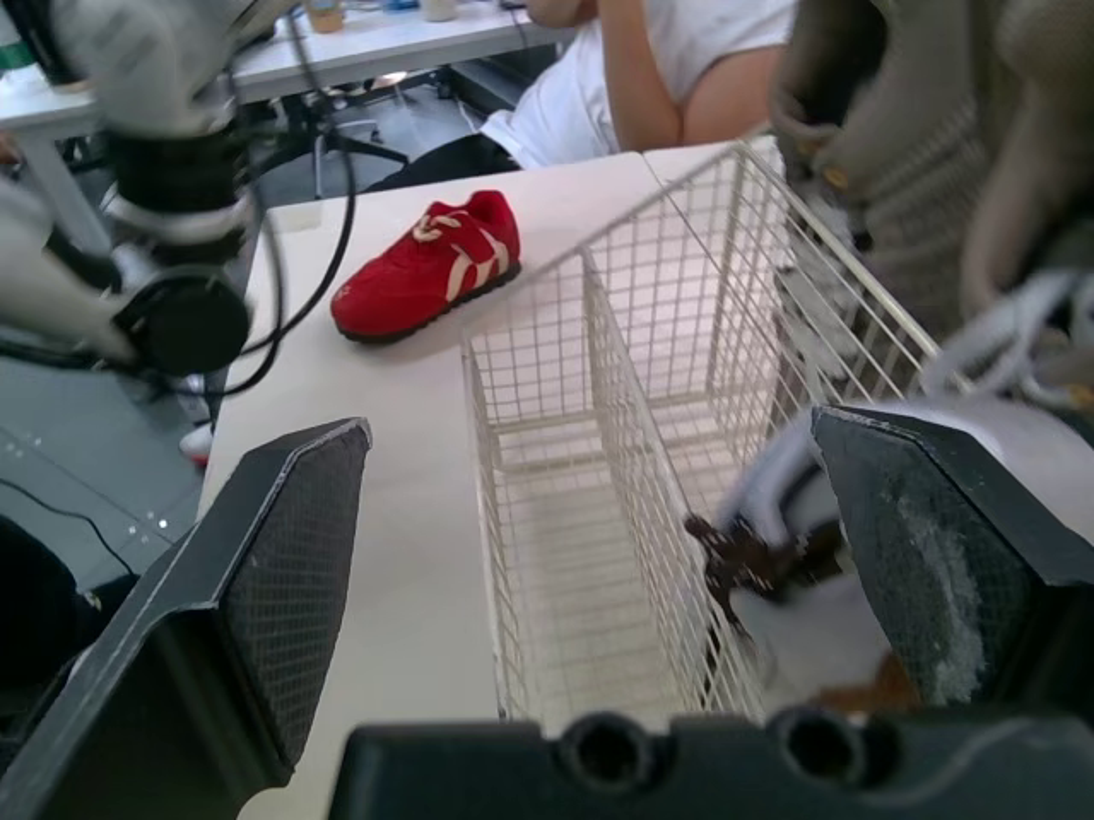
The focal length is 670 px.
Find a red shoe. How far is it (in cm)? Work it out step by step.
Pixel: (462, 251)
Edges: (333, 316), (513, 220)
Size in the image = sqrt((513 - 333)^2 + (316 - 220)^2) = 204 px
True size ≈ 15.6 cm
Distance = focal length * true size / size in the image = 670 * 15.6 / 204 = 51.2 cm
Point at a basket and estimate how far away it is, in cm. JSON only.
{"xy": [674, 357], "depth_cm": 46.0}
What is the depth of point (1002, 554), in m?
0.062
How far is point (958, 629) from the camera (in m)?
0.068
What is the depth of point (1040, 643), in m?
0.059
